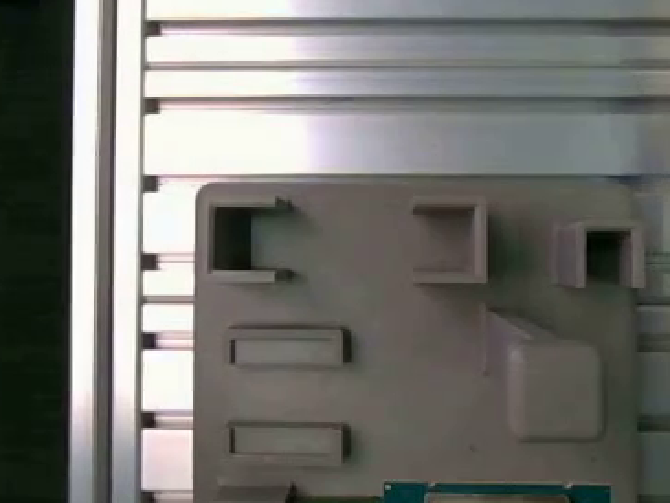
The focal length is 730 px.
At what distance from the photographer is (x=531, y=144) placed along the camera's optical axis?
14.02 inches

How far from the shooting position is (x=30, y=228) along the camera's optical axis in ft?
4.087

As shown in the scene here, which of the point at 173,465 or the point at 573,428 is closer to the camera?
the point at 573,428

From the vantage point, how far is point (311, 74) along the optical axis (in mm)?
366

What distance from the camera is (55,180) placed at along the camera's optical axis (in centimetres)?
124.2

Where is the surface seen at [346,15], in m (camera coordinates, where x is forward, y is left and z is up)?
(0.364, -0.006, 0.120)

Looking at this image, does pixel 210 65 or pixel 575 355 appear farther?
pixel 210 65

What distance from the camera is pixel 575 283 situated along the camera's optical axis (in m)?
0.313

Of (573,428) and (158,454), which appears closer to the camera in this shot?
(573,428)

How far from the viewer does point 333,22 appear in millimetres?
365

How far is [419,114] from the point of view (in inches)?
14.22

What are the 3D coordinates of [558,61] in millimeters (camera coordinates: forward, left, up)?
(355, -113, 96)

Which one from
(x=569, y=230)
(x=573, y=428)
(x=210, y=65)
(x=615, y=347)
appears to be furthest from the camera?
(x=210, y=65)

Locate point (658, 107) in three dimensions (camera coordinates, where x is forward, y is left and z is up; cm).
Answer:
(35.0, -16.2, 7.2)

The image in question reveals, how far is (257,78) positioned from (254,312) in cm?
11.8

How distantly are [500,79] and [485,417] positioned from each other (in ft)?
0.550

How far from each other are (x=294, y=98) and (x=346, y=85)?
1.06 inches

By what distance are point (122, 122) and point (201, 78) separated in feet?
0.150

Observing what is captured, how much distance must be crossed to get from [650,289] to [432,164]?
0.126 metres

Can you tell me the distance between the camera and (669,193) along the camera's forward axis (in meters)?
0.351

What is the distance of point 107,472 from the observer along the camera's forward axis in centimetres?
38.3

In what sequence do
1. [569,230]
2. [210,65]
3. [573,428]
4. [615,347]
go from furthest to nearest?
[210,65] → [615,347] → [569,230] → [573,428]

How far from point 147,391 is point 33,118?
1004 millimetres
